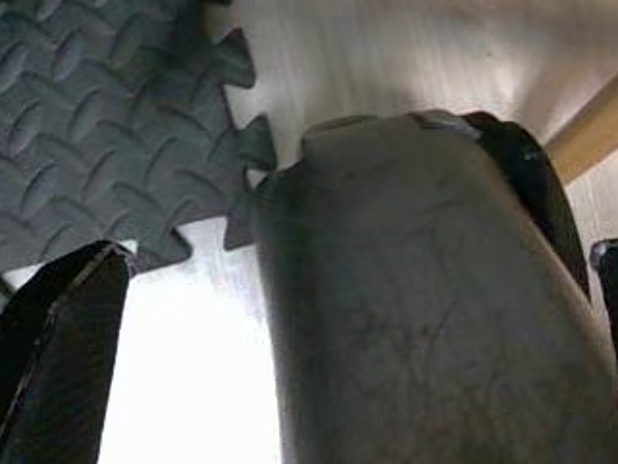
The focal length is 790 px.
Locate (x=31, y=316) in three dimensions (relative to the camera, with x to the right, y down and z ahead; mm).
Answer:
(-30, 9, 85)

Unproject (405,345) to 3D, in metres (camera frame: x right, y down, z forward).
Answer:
(0.015, 0.018, 0.126)

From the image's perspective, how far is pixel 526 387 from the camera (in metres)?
0.115

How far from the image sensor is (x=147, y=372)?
51.2 centimetres

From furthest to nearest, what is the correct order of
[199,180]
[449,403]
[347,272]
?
1. [199,180]
2. [347,272]
3. [449,403]

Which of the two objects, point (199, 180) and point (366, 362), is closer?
point (366, 362)

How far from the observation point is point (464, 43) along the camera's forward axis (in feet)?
1.741

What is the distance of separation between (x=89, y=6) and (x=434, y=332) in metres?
0.413

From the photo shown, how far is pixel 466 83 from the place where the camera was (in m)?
0.531

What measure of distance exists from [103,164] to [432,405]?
15.37 inches

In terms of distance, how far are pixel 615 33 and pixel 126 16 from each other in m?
0.330

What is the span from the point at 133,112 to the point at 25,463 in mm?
421

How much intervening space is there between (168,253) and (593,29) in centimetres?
32.6

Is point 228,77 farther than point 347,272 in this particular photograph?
Yes

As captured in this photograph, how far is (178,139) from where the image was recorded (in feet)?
1.581

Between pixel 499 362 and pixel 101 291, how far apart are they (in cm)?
6.0

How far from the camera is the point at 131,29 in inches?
18.93

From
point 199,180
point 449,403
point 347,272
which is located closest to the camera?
point 449,403

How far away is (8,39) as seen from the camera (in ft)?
1.541

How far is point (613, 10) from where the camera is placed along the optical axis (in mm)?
535

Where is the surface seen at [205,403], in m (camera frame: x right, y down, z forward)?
(-0.068, 0.112, 0.521)

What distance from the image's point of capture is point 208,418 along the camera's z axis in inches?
20.60
